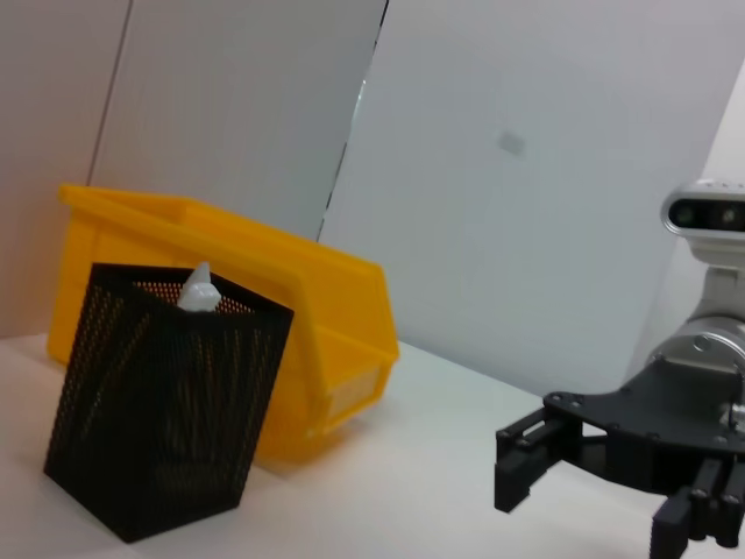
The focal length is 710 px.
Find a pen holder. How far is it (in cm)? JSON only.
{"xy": [164, 401], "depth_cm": 30.8}
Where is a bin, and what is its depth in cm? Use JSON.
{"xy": [340, 358], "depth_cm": 53.2}
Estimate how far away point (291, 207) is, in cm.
81.1
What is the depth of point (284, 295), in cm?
41.2
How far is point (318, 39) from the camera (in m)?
0.74
